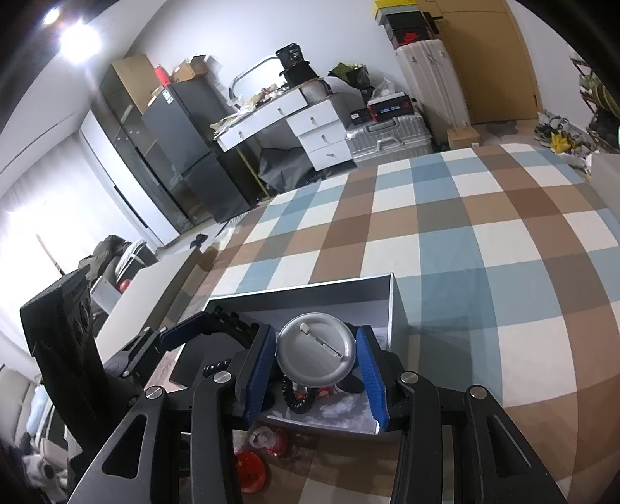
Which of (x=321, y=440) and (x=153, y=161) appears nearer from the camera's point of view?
(x=321, y=440)

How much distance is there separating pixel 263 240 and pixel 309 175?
4.901ft

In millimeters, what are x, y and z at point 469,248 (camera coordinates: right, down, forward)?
(153, -21, 204)

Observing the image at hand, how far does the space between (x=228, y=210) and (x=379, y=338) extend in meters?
2.24

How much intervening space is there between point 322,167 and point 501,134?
1409 mm

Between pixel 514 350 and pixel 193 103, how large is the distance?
7.634 ft

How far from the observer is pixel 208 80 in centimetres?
158.6

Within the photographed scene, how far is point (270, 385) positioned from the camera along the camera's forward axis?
197 mm

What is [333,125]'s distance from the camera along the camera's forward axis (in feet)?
4.56

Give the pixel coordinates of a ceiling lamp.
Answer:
(80, 41)

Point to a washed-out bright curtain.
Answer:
(27, 233)

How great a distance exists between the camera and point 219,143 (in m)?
1.67

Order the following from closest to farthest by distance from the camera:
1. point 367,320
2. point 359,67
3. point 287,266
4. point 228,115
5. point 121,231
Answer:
point 367,320
point 287,266
point 359,67
point 228,115
point 121,231

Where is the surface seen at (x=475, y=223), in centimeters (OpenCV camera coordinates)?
(17.6, -5.1, 22.1)

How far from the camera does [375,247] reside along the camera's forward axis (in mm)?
271

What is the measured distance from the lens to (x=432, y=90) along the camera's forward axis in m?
0.99

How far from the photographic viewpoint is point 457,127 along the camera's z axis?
107.3cm

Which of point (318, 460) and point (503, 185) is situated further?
point (503, 185)

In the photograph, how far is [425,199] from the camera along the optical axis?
29.1cm
